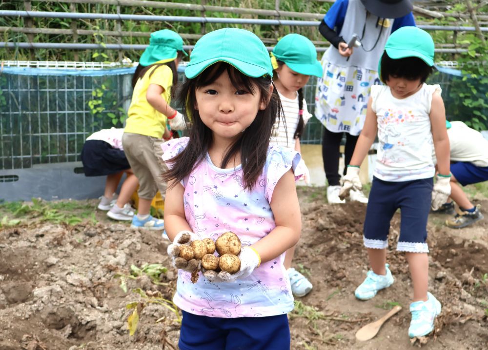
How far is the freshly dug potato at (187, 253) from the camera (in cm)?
177.3
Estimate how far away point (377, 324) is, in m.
3.404
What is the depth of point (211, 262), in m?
1.767
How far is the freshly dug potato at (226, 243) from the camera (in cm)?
180.4
